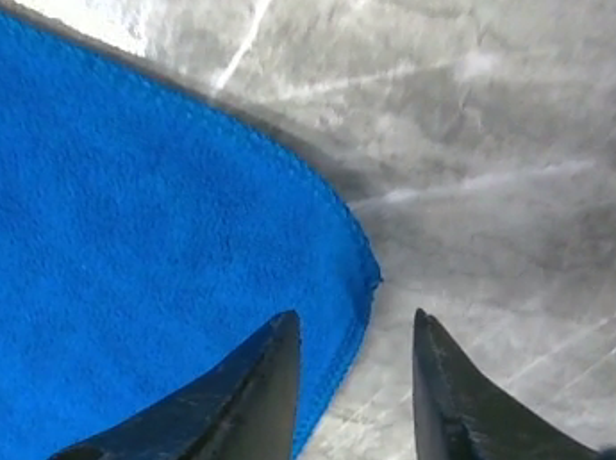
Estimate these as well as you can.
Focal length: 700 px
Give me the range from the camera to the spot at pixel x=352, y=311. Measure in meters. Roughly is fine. ~0.18 meters
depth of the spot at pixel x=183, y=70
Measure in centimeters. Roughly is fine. ~15 centimeters
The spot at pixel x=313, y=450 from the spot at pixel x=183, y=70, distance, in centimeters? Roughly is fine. ~12 centimeters
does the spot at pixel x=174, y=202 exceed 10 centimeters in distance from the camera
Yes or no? yes
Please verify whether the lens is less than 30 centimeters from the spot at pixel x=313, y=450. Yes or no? yes
